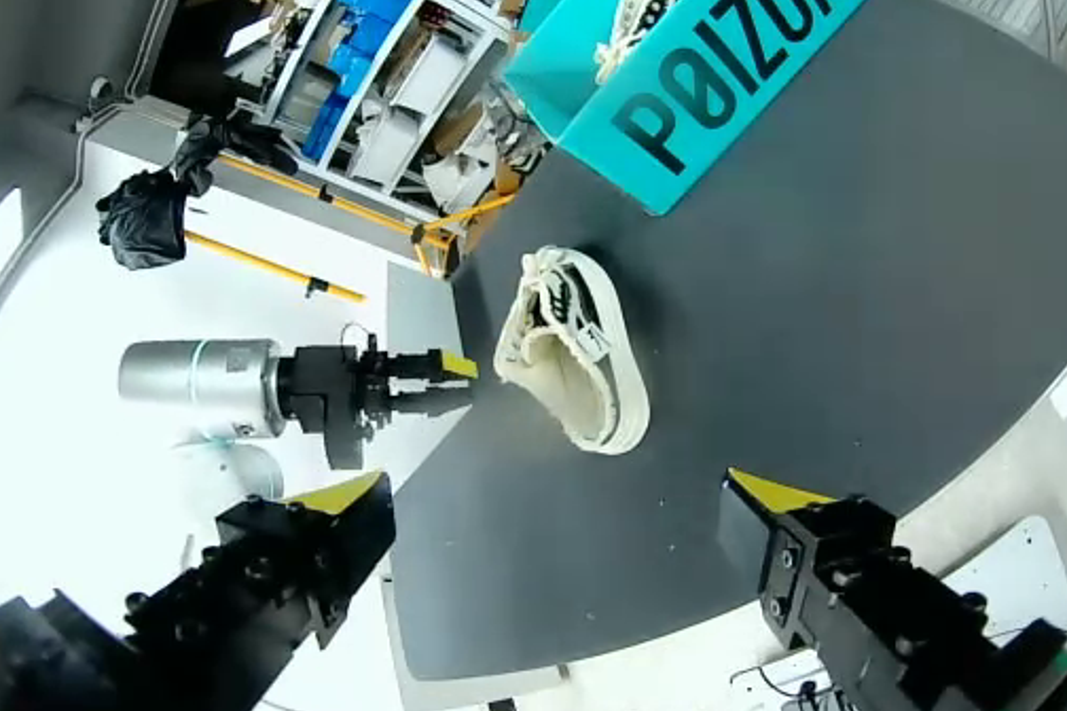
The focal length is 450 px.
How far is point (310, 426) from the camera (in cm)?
35.0
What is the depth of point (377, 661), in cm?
100.2
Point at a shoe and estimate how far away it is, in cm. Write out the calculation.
Pixel: (566, 350)
Edges: (498, 376), (627, 336)
Size in the image = sqrt((627 - 498)^2 + (376 - 336)^2) = 135 px
Real size ≈ 13.3 cm
Distance = focal length * real size / size in the image = 450 * 13.3 / 135 = 44.3 cm
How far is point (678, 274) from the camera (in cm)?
43.0
